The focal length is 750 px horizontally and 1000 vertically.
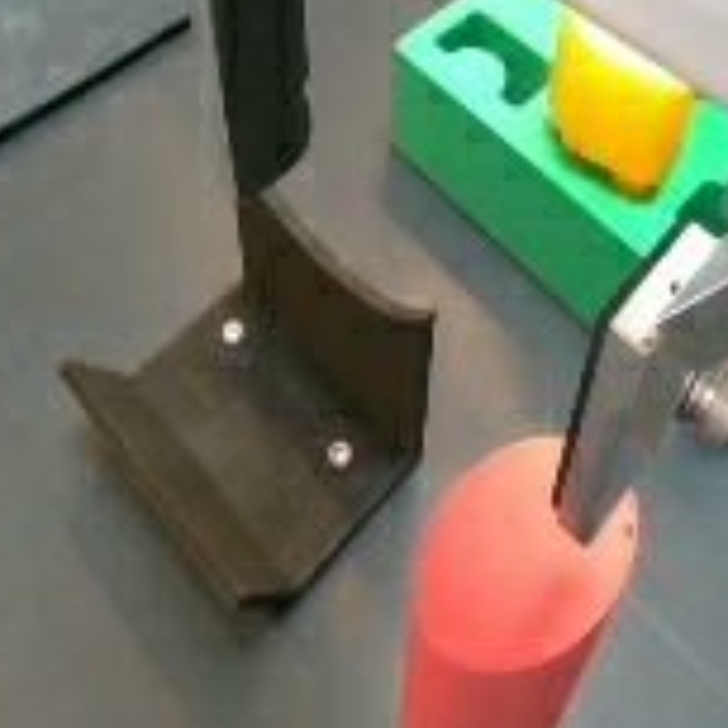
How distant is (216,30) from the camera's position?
0.443 feet

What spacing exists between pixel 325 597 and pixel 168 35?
32.5 cm

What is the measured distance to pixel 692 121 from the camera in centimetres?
38.2

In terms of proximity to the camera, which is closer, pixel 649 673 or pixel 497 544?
pixel 497 544

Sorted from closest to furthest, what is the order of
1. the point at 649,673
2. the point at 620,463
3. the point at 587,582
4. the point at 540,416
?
the point at 620,463
the point at 587,582
the point at 649,673
the point at 540,416

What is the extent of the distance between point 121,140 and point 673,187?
1.014 feet

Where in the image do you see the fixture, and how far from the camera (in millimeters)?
(259, 421), 344 millimeters

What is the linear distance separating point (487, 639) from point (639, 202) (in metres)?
0.26

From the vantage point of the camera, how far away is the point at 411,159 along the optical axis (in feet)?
1.45

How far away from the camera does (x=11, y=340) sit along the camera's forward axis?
1.234 feet

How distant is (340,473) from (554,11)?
243 mm

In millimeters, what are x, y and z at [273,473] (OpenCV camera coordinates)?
(-40, 37, 331)

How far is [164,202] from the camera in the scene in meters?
0.43

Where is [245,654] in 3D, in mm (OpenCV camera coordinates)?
(-48, 89, 296)

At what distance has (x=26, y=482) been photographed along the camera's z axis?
1.098ft

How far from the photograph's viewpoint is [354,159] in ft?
1.46

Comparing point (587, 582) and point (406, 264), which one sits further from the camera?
point (406, 264)

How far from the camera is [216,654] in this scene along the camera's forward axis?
29.6cm
